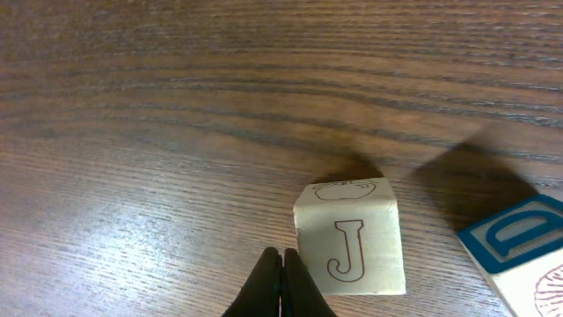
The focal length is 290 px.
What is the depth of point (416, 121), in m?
0.10
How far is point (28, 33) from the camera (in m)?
0.14
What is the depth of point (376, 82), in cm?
10.4
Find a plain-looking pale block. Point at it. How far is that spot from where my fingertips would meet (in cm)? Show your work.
Where the fingertips would meet: pixel (278, 262), depth ≈ 9.5 cm
Plain-looking pale block: pixel (347, 212), depth ≈ 8.6 cm
Forward = object depth - fingertip depth = 8.6 - 9.5 = -0.9 cm
Right of the fingertips ≈ 2.1 cm
Down from the fingertips ≈ -1.8 cm
Distance = sqrt(forward^2 + right^2 + down^2) = sqrt((-0.9)^2 + 2.1^2 + (-1.8)^2) = 2.9 cm
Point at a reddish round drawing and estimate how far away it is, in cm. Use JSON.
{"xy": [548, 295], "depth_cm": 7.3}
